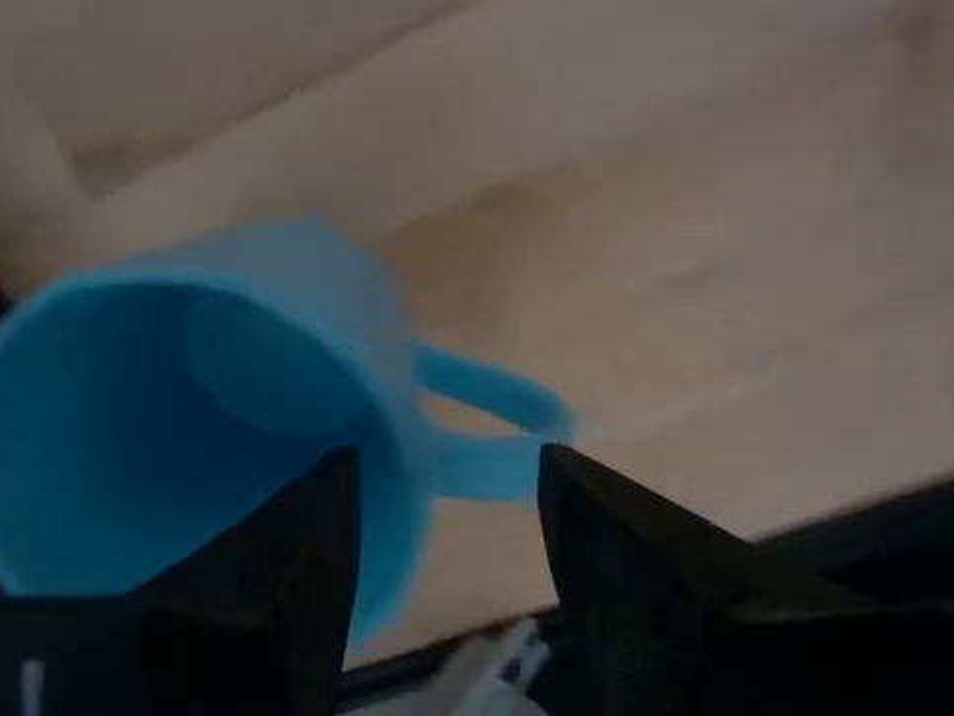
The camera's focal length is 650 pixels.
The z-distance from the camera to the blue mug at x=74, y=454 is 151 mm.
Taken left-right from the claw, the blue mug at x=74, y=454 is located 87 mm left.
